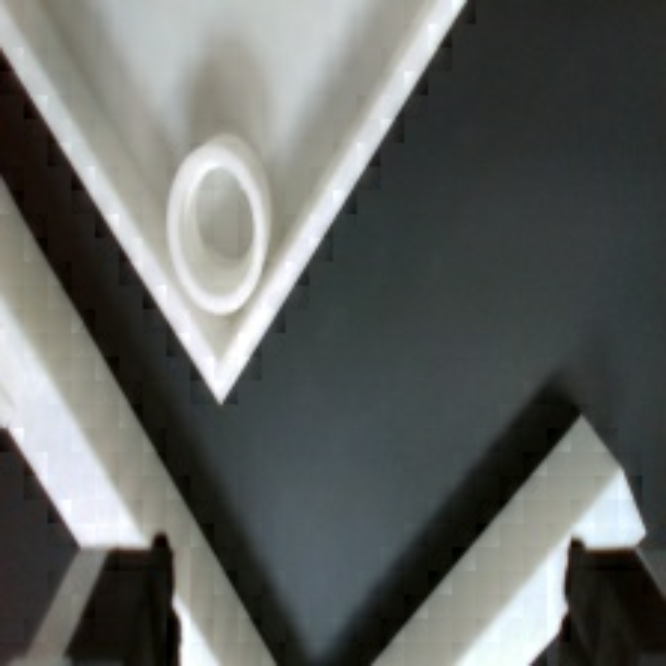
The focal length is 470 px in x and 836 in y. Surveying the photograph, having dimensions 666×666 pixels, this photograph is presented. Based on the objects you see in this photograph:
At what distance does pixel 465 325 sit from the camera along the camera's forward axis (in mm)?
195

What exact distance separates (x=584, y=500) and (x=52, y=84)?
8.18 inches

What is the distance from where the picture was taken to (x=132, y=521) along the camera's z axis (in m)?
0.175

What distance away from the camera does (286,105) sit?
6.98 inches

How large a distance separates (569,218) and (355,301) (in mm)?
88

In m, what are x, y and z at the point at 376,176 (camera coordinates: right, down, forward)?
(0.015, -0.033, 0.184)

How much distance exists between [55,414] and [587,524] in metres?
0.196

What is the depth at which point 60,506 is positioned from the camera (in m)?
0.173

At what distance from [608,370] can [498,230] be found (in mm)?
62

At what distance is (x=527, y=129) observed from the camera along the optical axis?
183mm

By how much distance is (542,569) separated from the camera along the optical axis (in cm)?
17.9

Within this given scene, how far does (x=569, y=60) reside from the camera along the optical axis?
179 millimetres

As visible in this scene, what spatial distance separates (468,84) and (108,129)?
0.135m

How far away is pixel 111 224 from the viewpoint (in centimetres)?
16.4

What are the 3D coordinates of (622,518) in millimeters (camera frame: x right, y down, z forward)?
(108, 41, 178)

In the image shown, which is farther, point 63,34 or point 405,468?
point 405,468

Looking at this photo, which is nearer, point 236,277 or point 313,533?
point 236,277

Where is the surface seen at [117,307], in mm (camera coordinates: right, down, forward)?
(-88, -5, 189)

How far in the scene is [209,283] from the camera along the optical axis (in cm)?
17.3

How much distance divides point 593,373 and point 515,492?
4.3 cm
